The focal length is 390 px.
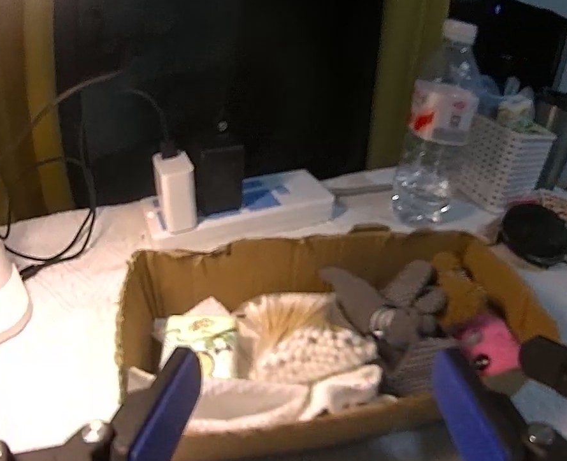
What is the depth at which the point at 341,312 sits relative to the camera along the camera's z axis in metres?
0.242

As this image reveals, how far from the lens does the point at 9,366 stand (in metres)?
0.221

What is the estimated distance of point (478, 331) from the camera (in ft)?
0.788

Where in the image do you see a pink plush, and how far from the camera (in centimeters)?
(496, 347), 22.6 centimeters

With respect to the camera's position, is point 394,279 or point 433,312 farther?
point 394,279

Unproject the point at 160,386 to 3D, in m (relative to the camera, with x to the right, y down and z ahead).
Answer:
(-0.032, 0.039, 0.091)

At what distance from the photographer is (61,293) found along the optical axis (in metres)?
0.288

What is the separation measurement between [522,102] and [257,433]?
453 mm

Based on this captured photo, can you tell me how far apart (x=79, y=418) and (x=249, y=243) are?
161 millimetres

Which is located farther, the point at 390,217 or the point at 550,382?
the point at 390,217

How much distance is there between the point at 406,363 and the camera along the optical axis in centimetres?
20.1

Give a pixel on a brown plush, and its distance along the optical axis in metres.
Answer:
(458, 290), 0.240 metres

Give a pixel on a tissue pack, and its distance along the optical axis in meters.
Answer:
[203, 341], 0.222 meters

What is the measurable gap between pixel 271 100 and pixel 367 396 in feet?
2.736

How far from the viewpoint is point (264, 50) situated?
81.7 cm

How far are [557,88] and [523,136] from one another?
1577 mm

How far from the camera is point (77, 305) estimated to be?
28.0 centimetres

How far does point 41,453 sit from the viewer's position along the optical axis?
0.067 m

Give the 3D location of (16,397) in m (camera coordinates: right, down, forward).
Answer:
(-0.185, 0.108, 0.202)

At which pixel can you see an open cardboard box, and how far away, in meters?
[292, 430], 0.159 meters

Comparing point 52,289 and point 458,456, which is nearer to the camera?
point 458,456
